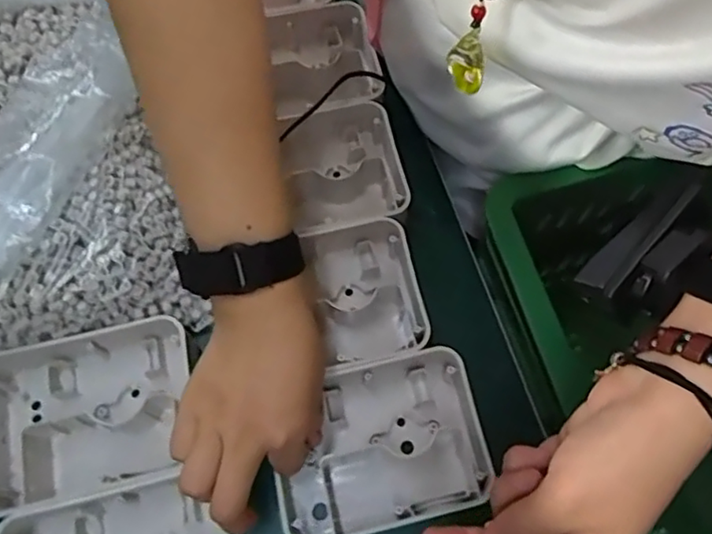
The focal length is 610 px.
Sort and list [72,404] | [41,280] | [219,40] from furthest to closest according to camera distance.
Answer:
[72,404], [41,280], [219,40]

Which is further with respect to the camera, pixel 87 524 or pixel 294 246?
pixel 87 524

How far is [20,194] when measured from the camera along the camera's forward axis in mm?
370

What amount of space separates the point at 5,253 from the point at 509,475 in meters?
0.29

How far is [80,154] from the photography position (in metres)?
0.39

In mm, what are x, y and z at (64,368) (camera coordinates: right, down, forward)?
(-192, 68, 421)

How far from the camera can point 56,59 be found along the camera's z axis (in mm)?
431

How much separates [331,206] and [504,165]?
140 mm

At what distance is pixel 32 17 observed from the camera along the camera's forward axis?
46.6 centimetres

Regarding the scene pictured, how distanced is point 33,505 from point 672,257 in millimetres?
366

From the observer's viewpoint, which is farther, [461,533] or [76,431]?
[76,431]

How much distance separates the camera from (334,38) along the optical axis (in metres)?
0.52

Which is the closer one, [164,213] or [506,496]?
[506,496]

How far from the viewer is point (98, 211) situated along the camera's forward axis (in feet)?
1.29

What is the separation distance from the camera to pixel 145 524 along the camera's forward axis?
38.6 cm

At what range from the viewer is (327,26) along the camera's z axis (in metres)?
0.51

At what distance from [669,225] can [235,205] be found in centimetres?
20.9

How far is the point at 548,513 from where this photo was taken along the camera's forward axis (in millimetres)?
243

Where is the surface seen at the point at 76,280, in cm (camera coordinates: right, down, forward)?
(-17.0, 0.9, 38.9)

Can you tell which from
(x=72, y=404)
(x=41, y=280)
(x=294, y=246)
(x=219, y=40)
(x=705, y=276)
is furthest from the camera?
(x=72, y=404)

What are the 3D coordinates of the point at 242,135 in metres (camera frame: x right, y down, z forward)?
(-0.056, -0.066, 0.313)

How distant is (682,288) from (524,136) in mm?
143

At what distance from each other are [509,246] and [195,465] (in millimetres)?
224
